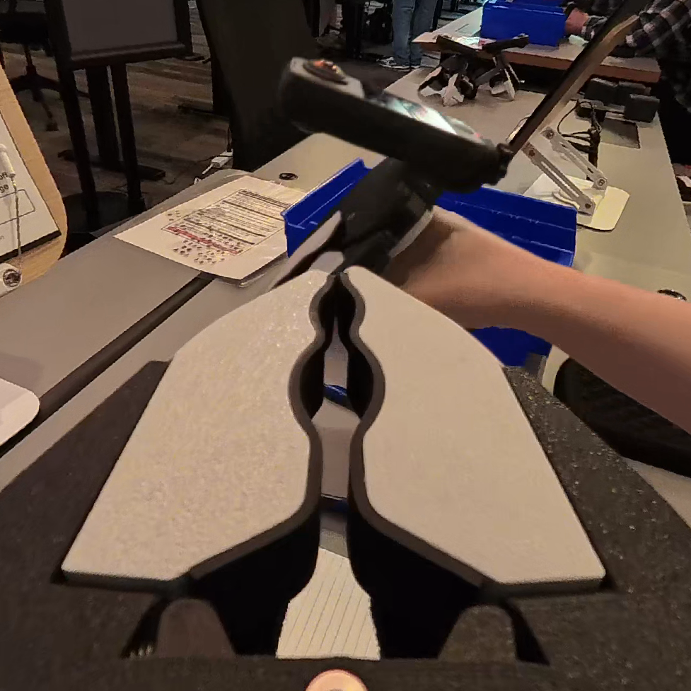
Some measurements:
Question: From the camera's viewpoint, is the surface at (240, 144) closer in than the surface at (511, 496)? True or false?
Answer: false

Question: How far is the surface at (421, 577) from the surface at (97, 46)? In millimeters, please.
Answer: 1007 mm

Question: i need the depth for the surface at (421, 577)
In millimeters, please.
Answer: 70 mm

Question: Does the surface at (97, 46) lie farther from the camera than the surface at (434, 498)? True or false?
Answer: true

